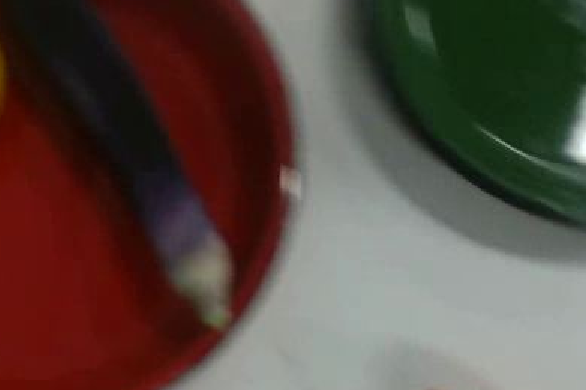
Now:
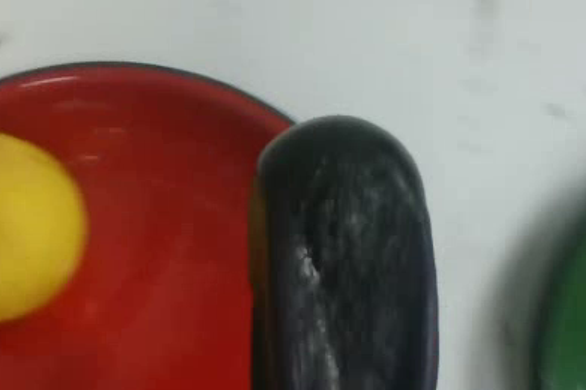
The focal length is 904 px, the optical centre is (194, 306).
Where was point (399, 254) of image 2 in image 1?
out of view
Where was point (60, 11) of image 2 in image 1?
out of view
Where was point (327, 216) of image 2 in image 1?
out of view
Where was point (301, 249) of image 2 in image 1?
out of view
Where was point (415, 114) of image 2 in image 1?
out of view
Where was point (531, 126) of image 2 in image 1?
out of view
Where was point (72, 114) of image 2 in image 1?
out of view
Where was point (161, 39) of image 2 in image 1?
out of view
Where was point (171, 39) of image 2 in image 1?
out of view
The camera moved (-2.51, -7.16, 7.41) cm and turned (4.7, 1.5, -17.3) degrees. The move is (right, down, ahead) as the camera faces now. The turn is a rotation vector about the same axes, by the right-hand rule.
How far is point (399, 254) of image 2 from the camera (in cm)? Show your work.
Match in image 1: out of view, so can't triangulate
Depth ≈ 14.8 cm
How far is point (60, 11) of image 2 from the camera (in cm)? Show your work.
Match in image 1: out of view, so can't triangulate
Depth ≈ 37.8 cm
